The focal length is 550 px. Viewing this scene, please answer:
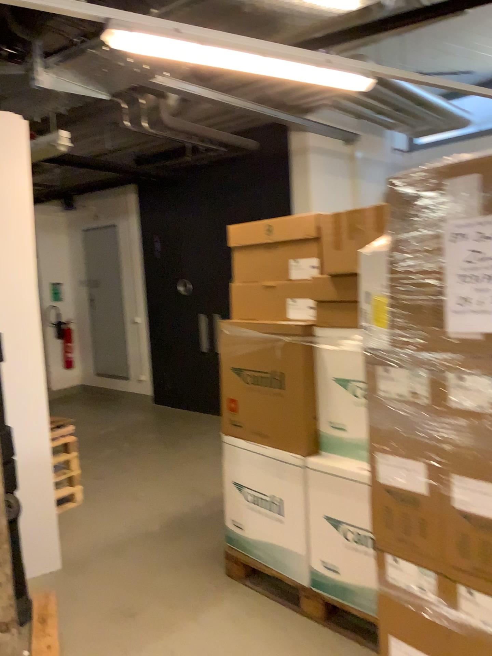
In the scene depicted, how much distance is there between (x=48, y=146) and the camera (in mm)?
4035

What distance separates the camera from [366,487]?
2.18 metres

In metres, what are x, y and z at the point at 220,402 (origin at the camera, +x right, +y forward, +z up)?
(-0.13, 2.96, -0.44)

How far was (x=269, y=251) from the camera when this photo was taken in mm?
2752

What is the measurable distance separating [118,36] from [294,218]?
1119mm

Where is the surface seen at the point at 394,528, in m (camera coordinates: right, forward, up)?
(0.47, 1.73, -0.66)

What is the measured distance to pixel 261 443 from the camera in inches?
108

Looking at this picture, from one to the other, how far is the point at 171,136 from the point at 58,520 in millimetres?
3253

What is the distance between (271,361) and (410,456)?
1092 millimetres

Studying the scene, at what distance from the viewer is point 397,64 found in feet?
10.7

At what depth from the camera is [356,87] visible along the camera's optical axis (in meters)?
3.07

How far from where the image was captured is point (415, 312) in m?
1.57

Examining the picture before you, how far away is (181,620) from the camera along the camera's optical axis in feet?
8.45

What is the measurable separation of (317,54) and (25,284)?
203cm

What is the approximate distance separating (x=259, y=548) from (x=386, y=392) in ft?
4.87

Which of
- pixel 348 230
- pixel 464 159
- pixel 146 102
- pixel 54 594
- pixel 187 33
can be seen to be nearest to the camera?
pixel 464 159

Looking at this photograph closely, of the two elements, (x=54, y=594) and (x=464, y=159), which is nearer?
(x=464, y=159)

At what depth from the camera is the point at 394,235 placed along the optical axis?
160 cm

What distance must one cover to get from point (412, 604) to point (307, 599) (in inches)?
38.1

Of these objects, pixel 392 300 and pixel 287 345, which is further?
pixel 287 345

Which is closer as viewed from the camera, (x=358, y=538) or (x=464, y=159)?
(x=464, y=159)

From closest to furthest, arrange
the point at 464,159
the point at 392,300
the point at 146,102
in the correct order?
the point at 464,159 < the point at 392,300 < the point at 146,102

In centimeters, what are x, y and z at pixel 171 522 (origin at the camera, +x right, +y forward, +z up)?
(-48, 359, -133)
